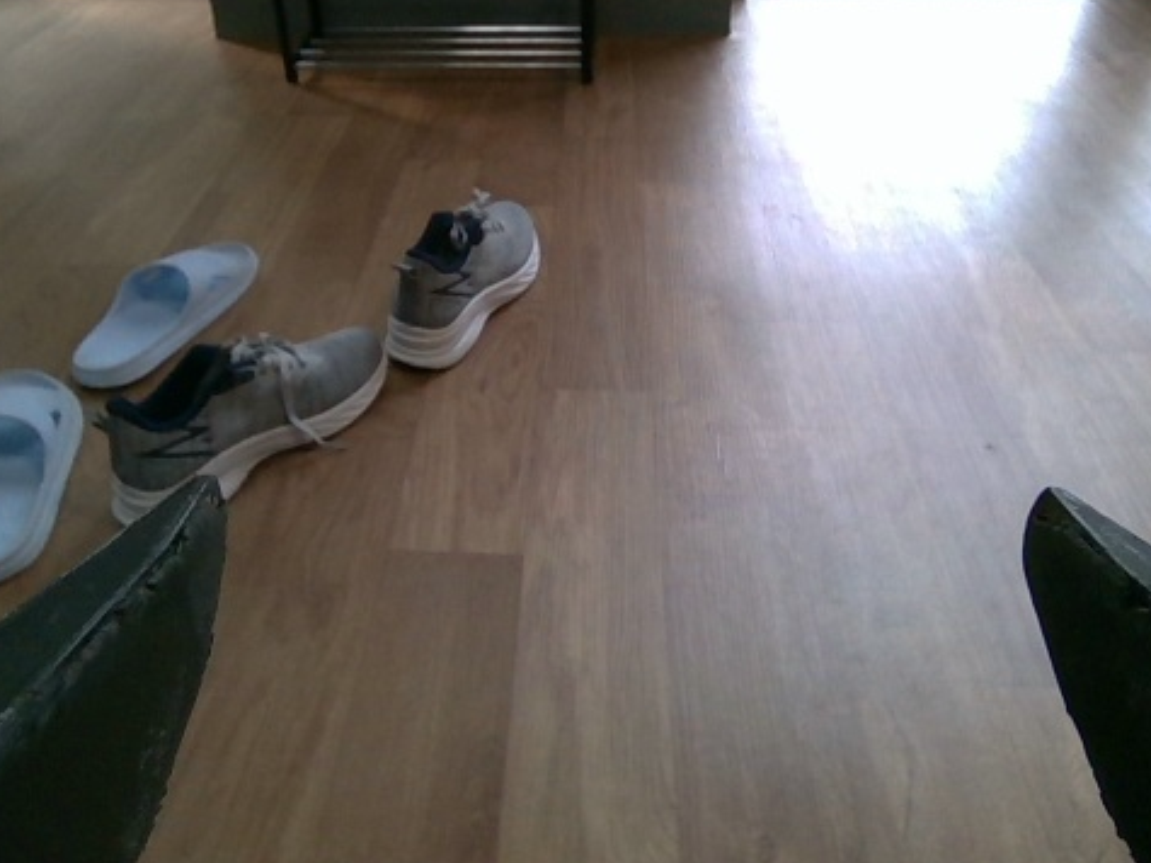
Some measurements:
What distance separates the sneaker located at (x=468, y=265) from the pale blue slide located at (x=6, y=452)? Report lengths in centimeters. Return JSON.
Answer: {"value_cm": 42.1}
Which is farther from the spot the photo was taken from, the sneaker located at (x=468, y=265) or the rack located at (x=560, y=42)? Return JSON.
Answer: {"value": "rack"}
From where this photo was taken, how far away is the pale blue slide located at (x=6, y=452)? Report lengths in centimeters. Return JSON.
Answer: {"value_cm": 78.3}
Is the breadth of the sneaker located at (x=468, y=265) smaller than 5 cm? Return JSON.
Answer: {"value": false}
